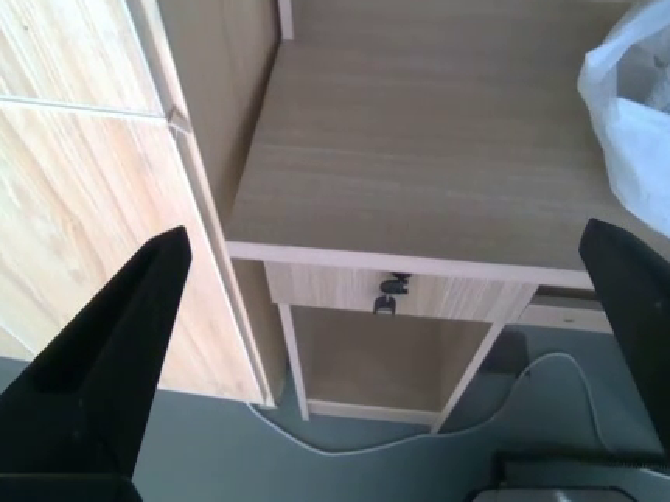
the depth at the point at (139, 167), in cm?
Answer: The range from the camera to the point at (139, 167) is 48.8 centimetres.
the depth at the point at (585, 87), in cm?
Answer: The range from the camera to the point at (585, 87) is 50.0 centimetres.
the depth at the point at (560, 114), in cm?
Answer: The range from the camera to the point at (560, 114) is 61.2 centimetres.
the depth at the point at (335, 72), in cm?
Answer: The range from the camera to the point at (335, 72) is 64.7 centimetres.
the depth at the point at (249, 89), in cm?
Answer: The range from the camera to the point at (249, 89) is 60.5 centimetres.
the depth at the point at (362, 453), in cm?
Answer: The range from the camera to the point at (362, 453) is 107.8 centimetres.
